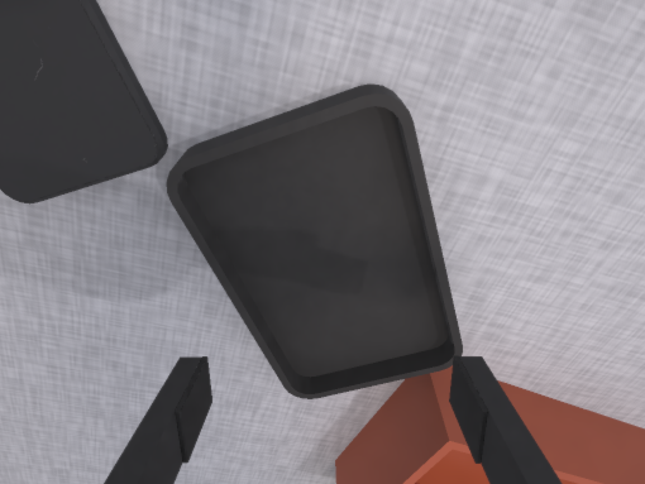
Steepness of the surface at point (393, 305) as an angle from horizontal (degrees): 0
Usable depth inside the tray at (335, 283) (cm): 1.1
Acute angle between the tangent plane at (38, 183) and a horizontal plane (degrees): 0
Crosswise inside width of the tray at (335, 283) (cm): 8.5
